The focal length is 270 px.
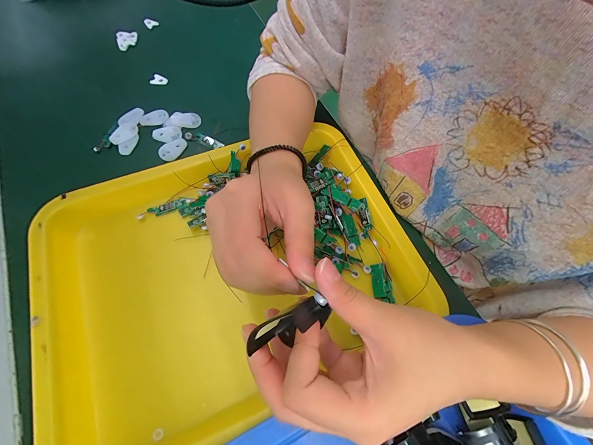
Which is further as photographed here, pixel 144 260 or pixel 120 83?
pixel 120 83

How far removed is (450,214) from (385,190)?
71mm

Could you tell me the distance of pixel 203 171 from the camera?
30.4 cm

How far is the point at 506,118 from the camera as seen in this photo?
0.611ft

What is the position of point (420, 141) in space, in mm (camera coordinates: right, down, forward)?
(109, -71, 242)

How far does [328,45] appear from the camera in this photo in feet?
0.822

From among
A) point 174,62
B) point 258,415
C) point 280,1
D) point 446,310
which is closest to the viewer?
point 258,415

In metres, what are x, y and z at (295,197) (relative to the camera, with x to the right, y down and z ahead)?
(-0.001, -0.016, 0.176)

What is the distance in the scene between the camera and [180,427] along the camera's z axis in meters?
0.221

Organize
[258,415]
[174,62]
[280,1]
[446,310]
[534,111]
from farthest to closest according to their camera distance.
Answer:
[174,62] > [280,1] > [446,310] > [258,415] > [534,111]

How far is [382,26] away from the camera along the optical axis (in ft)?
0.724

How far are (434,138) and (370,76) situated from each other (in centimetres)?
8.8

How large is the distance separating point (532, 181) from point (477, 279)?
0.128m

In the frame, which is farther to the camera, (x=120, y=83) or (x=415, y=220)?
(x=120, y=83)

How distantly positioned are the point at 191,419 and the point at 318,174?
25.5 cm

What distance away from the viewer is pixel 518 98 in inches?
6.86

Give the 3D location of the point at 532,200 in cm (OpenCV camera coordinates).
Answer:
(17.1, -1.6, 19.9)

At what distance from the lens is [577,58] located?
141 mm

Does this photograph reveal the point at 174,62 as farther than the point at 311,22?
Yes

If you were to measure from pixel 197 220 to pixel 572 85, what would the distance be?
301 millimetres

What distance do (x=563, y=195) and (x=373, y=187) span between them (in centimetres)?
14.6

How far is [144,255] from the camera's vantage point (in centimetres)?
28.2

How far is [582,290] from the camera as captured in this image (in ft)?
0.702
